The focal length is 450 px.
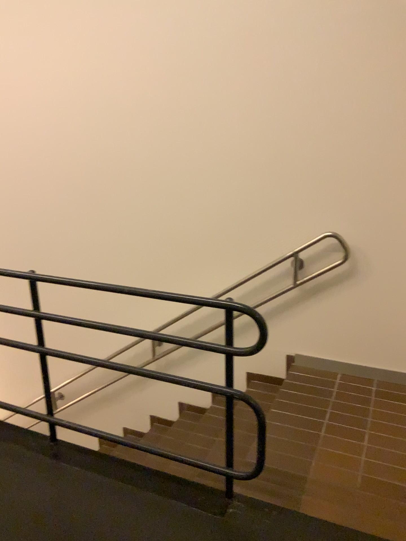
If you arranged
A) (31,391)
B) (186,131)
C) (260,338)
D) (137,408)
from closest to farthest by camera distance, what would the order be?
(260,338), (186,131), (137,408), (31,391)

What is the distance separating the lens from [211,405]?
3156 millimetres

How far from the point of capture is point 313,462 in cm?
207

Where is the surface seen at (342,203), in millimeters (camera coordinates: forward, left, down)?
(2516, -785, -345)

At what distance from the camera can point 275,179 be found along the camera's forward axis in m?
2.65

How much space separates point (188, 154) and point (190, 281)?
851mm

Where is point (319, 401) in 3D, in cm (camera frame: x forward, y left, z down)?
(251, -65, 76)

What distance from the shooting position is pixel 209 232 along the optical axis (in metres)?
2.93

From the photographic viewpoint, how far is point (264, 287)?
2.87m

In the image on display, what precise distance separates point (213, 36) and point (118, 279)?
1756mm

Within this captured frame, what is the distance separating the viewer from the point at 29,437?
2.30 metres

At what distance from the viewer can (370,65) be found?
226cm

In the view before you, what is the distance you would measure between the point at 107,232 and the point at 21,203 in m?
0.82

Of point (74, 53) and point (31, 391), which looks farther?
point (31, 391)

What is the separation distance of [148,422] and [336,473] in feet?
6.50

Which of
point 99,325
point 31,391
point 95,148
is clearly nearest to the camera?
point 99,325

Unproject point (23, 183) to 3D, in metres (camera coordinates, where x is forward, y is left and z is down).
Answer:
(3.47, 1.38, -0.62)

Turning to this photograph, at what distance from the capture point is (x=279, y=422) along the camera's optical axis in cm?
237

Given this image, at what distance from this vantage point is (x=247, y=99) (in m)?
2.57

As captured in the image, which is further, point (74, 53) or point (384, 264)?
point (74, 53)

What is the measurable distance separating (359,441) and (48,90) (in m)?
2.92

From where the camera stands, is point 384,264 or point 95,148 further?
point 95,148

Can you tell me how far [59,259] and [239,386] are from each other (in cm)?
169
